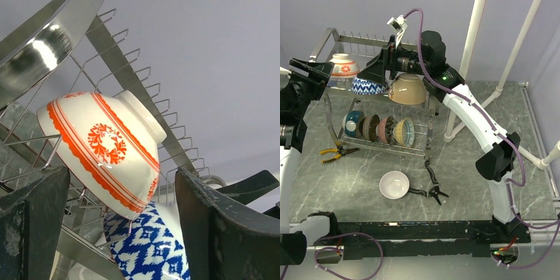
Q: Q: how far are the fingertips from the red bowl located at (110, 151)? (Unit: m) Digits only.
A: 0.015
